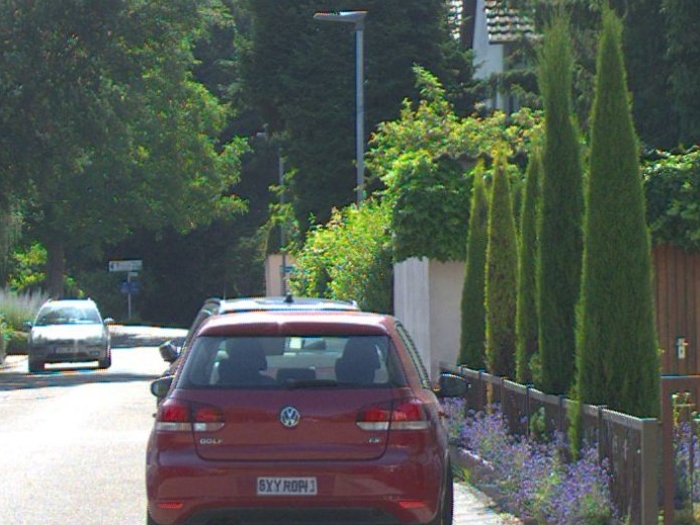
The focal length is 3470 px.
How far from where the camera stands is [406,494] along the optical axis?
19527 millimetres

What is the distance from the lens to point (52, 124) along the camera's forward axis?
68865mm

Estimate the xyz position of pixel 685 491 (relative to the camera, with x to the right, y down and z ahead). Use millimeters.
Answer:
(1604, 1090, 16610)

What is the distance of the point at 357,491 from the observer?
19.6 metres

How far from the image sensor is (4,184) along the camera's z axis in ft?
218

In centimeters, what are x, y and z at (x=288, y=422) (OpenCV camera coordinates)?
(-35, 90, 1958)

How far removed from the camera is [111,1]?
69.0 meters

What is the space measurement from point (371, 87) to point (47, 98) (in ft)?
21.5

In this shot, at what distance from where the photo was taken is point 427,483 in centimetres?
1955

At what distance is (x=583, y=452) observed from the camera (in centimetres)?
2062

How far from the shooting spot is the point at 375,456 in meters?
19.5

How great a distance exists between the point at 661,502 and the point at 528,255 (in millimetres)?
8668

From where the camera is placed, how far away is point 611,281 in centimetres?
2162

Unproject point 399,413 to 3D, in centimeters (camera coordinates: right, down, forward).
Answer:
(28, 85, 1965)
